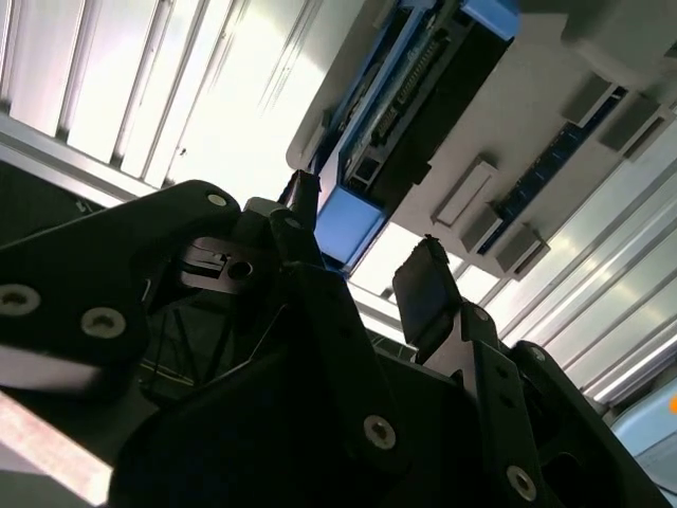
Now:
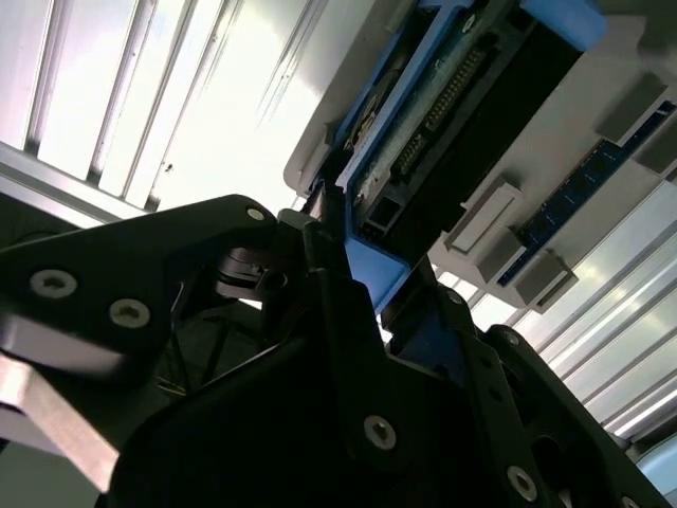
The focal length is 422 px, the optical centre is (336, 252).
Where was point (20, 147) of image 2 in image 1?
[52, 134]
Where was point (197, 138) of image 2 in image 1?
[208, 124]
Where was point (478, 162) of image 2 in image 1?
[433, 126]
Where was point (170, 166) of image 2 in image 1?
[184, 150]
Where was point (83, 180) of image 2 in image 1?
[106, 163]
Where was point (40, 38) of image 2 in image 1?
[72, 37]
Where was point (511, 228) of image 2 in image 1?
[490, 203]
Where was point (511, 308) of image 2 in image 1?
[493, 278]
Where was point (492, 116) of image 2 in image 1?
[441, 91]
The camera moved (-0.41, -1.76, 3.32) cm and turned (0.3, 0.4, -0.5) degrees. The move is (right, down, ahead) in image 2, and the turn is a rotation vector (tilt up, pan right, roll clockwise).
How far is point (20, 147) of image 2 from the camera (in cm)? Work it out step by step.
Match in image 1: (52, 134)
Lens distortion: small
Without the rotation = (52, 134) rotated by (-0.3, -0.4, 0.5) degrees = (49, 133)
Disparity in x = 49 - 20 = 29 px
Pixels from centre = 49 - 336 = -287 px
Depth = (focal length * move right - pixels from centre * move ahead) / disparity = (422 * (-0.41) - (-287) * 3.32) / 29 = (-173.02 - (-952.84)) / 29 = 779.82 / 29 = 26.9 cm
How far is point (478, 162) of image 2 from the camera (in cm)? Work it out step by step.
Match in image 1: (433, 126)
Lens distortion: small
Without the rotation = (433, 126) rotated by (-0.3, -0.4, 0.5) degrees = (431, 129)
Disparity in x = 431 - 478 = -47 px
Pixels from centre = 431 - 336 = 95 px
Depth = (focal length * move right - pixels from centre * move ahead) / disparity = (422 * (-0.41) - 95 * 3.32) / (-47) = (-173.02 - 315.4) / (-47) = -488.42 / (-47) = 10.4 cm
